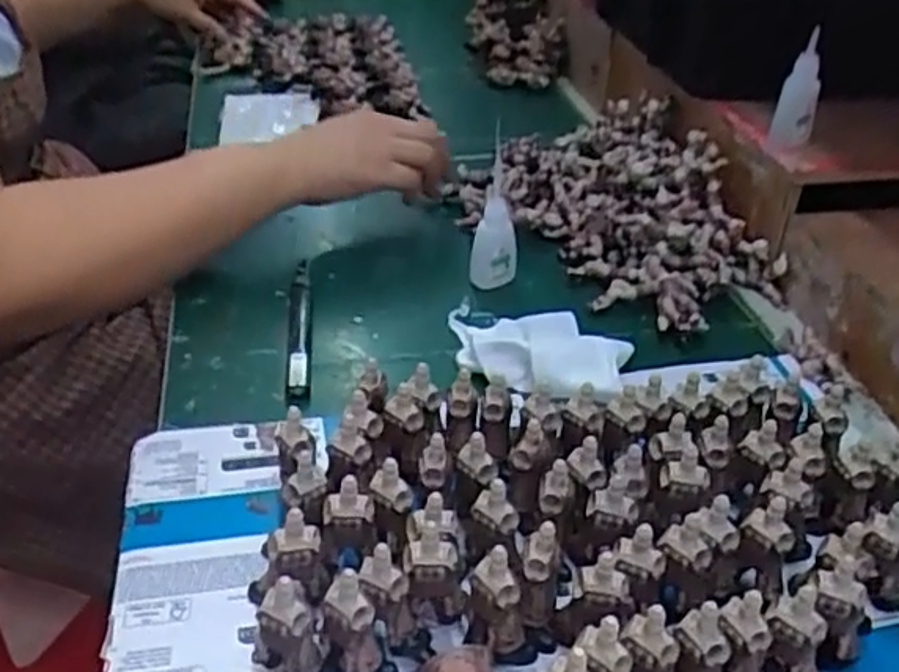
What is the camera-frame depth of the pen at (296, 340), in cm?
60.9
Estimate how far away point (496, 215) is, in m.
0.63
